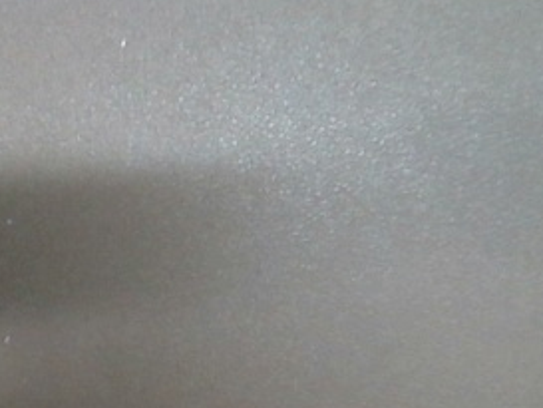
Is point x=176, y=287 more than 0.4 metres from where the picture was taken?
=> No
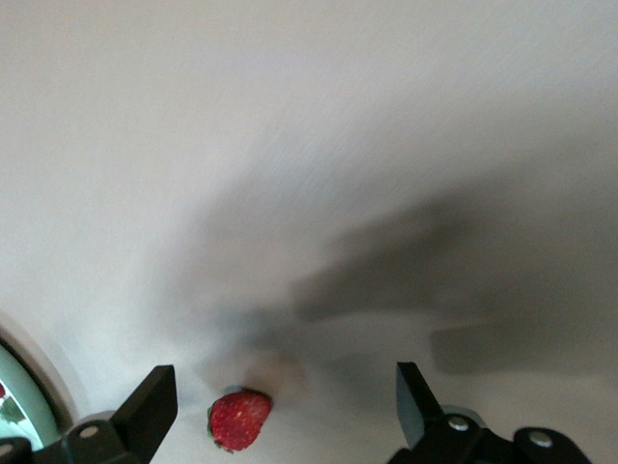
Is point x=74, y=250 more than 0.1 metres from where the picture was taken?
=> Yes
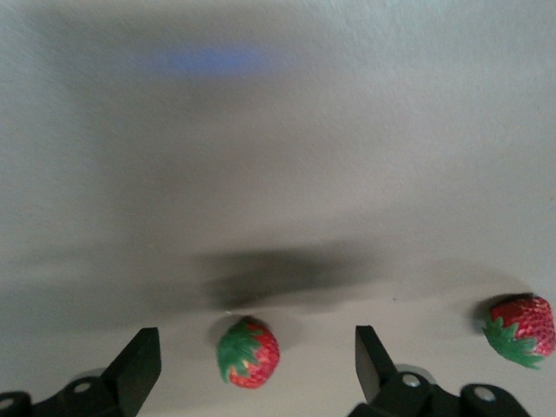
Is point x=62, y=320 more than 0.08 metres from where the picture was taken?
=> Yes
